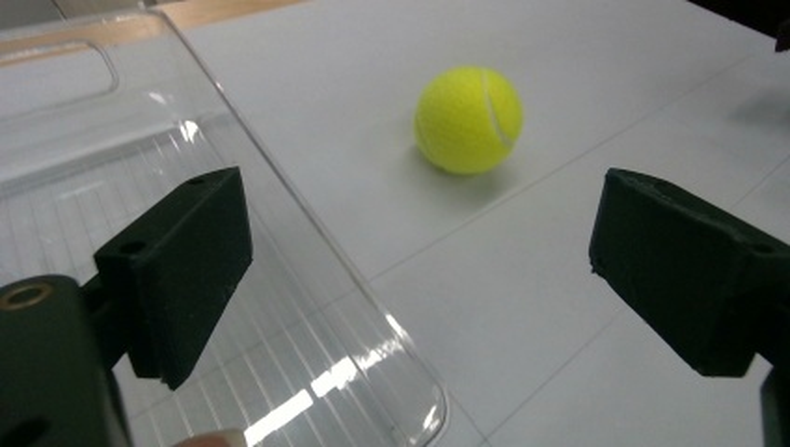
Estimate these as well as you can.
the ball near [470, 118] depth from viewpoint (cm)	22.8
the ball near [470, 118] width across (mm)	64
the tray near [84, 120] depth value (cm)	27.1
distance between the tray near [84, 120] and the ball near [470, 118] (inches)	10.1
